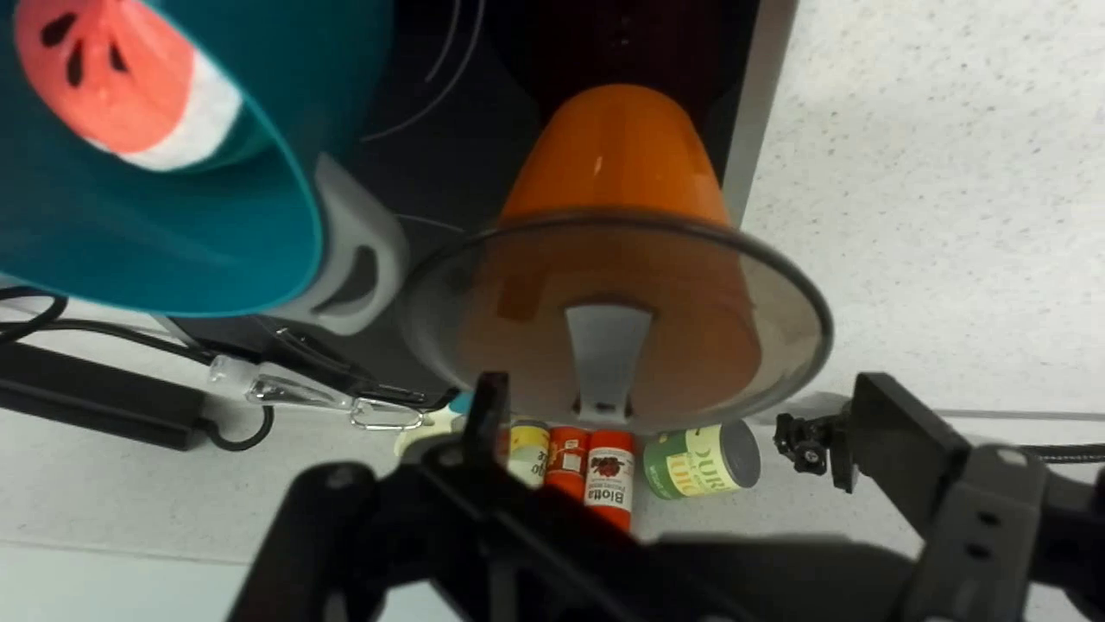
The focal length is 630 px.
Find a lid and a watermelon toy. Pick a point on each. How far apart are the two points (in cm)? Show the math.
Lid: at (650, 322), depth ≈ 14.4 cm
Watermelon toy: at (124, 80), depth ≈ 14.2 cm
Difference across the image ≈ 13.0 cm
Depth difference = 14.4 - 14.2 = 0.2 cm
Total distance = √(difference across the image² + depth difference²) = √(13.0² + 0.2²) = 13.0 cm
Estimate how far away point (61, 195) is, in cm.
17.6
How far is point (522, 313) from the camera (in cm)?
14.9
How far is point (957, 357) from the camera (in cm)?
31.5
